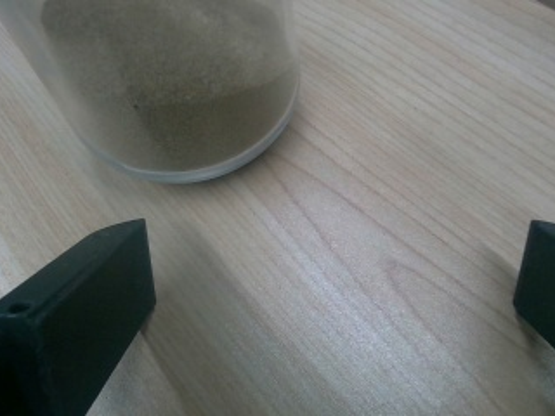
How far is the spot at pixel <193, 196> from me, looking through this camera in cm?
8.8
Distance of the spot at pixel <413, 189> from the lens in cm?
8.5
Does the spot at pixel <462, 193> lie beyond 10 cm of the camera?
no
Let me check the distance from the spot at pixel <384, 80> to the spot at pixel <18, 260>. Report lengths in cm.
9.7
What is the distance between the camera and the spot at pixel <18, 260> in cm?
8.3
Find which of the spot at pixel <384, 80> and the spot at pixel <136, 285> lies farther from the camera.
spot at pixel <384, 80>
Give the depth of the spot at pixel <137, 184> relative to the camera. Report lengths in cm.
9.0
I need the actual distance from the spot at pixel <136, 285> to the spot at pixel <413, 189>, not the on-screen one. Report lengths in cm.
6.1
